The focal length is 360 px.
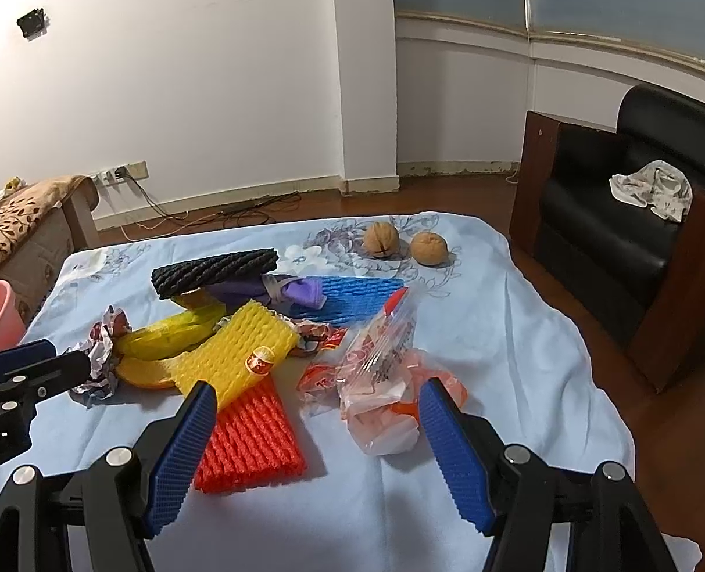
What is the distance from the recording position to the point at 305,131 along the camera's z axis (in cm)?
164.2

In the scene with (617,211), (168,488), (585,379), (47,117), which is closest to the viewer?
(168,488)

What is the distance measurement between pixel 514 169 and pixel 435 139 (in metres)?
0.660

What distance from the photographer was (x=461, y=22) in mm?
1508

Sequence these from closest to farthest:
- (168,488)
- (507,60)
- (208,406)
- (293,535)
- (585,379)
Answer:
1. (168,488)
2. (208,406)
3. (293,535)
4. (585,379)
5. (507,60)

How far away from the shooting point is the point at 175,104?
4.539 feet

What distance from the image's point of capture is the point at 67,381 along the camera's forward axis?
131 millimetres

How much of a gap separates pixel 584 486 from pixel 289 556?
145mm

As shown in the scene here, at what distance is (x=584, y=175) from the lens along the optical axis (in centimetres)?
104.7

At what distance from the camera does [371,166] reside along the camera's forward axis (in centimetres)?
172.3

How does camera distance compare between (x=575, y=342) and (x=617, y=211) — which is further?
(x=617, y=211)

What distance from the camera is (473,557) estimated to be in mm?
136

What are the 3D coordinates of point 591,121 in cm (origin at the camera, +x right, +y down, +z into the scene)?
(131.7, -88.4, 146.7)

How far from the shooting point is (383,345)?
0.185 metres

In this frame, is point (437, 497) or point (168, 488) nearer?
point (168, 488)

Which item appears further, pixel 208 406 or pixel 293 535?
pixel 293 535

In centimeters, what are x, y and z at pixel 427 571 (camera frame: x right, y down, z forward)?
(4.1, 14.0, 13.2)

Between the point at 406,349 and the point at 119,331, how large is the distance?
212mm

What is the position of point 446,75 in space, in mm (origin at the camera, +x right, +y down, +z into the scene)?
(545, -1168, 1705)

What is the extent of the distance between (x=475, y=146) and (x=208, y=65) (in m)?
1.572

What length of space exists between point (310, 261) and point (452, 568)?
0.974 ft

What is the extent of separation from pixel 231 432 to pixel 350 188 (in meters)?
1.678

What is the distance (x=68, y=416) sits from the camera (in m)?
0.196
